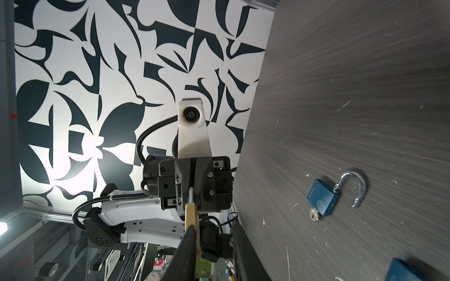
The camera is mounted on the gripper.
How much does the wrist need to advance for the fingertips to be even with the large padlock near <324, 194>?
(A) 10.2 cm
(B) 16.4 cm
(A) 10.2 cm
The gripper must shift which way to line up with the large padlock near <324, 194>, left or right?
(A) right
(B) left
(A) right
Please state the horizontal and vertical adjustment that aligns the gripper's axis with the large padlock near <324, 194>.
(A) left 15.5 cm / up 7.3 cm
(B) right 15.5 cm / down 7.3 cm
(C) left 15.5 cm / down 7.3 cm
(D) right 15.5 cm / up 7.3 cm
(B) right 15.5 cm / down 7.3 cm
